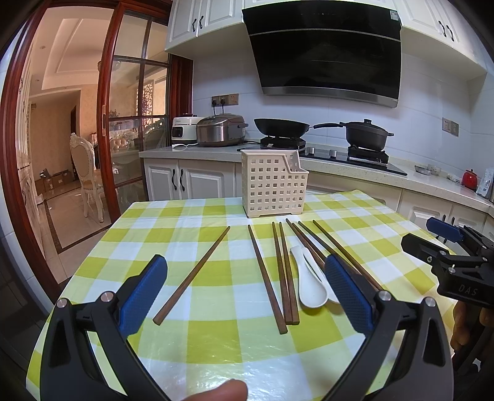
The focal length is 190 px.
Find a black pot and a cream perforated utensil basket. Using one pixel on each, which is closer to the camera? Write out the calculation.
Black pot: at (366, 135), depth ≈ 73.1 cm
Cream perforated utensil basket: at (273, 177), depth ≈ 42.0 cm
Depths: 42.0 < 73.1
Answer: cream perforated utensil basket
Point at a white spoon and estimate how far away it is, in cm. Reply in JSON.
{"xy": [312, 294], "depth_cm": 21.7}
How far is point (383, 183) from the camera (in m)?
0.577
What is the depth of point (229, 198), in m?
0.564
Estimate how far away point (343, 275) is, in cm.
8.3
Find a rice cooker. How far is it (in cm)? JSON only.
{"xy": [184, 134], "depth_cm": 128.8}
